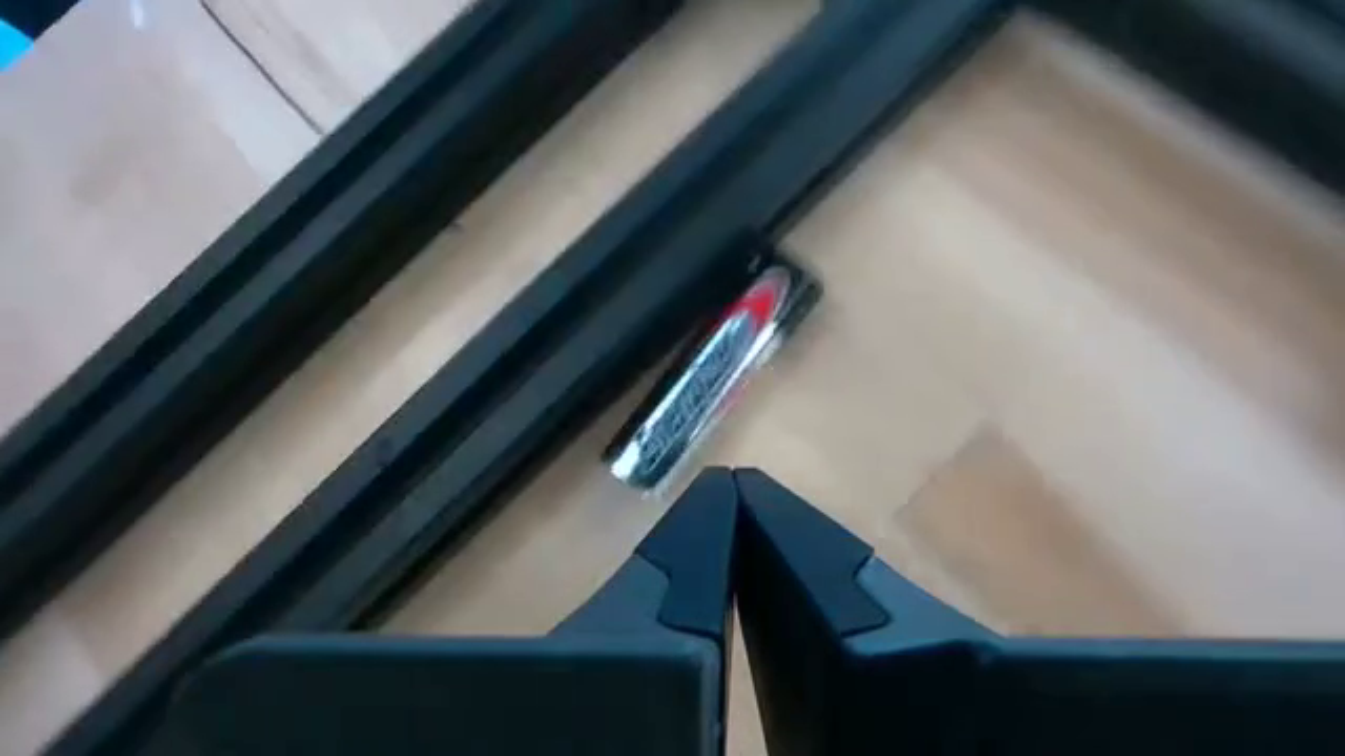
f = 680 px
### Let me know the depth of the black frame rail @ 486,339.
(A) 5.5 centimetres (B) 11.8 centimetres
B

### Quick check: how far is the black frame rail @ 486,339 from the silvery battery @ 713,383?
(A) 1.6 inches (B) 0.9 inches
A

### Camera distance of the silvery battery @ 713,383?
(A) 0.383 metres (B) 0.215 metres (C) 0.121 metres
C

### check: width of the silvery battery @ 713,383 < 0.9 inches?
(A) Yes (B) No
A

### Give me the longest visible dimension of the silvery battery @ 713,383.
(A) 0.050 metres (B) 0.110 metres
A

